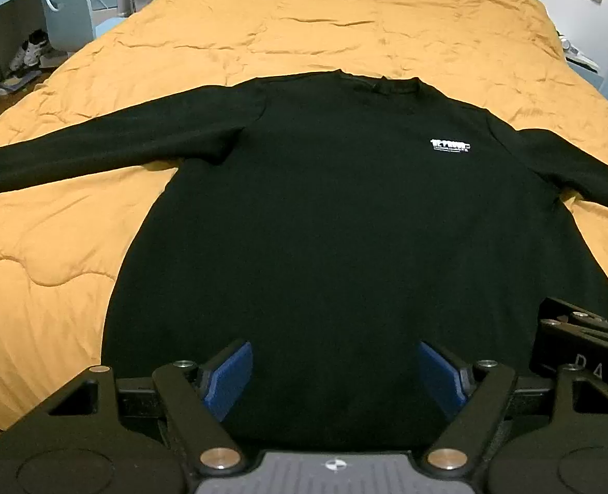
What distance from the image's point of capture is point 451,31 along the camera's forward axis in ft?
3.732

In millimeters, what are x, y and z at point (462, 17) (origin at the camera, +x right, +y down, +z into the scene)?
(641, -977, 1314)

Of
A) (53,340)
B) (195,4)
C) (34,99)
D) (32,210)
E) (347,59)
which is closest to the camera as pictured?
(53,340)

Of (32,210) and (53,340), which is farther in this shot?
(32,210)

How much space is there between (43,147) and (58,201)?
0.527ft

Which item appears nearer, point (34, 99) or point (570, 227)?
point (570, 227)

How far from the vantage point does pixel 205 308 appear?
0.333 m

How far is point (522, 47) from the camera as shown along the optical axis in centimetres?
115.3

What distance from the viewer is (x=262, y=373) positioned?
29.9 centimetres

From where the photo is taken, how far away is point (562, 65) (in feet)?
3.637

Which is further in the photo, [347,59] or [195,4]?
[195,4]

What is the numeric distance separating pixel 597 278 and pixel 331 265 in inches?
13.58

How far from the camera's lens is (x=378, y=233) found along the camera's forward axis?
16.85 inches

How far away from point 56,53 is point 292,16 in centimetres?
185.9

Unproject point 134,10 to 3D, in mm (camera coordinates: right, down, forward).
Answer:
(-898, -1213, 1575)

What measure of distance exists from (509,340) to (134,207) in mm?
434

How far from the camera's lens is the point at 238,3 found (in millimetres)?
1119

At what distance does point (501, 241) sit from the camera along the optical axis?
1.419ft

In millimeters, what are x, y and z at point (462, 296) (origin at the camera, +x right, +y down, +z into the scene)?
(163, 51, 372)

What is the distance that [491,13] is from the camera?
131.9 centimetres

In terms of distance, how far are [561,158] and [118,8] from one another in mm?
2103

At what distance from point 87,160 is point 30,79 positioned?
228.1cm

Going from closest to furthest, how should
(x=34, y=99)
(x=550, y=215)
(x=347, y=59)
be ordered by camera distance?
1. (x=550, y=215)
2. (x=34, y=99)
3. (x=347, y=59)
